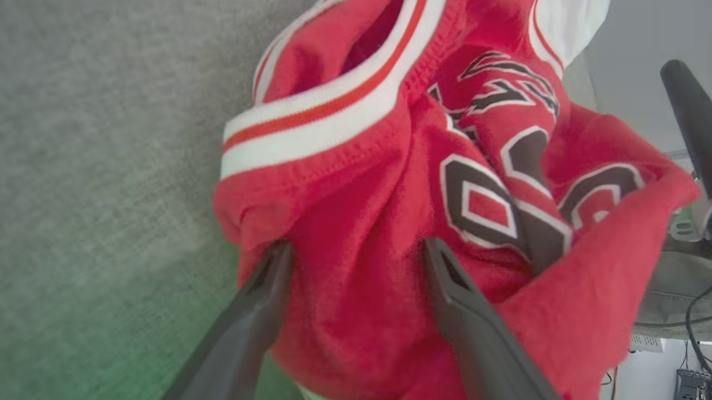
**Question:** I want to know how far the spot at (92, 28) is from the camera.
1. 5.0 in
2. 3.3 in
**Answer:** 2. 3.3 in

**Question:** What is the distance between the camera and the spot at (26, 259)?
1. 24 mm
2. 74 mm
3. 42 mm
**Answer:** 2. 74 mm

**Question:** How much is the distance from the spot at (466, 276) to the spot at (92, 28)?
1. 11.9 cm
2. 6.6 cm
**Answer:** 1. 11.9 cm

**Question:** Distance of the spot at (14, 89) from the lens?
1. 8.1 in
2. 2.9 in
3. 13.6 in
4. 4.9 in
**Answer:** 2. 2.9 in

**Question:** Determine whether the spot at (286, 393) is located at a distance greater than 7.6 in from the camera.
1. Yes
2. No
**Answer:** 2. No

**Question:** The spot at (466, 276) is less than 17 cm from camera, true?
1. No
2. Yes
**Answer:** 2. Yes

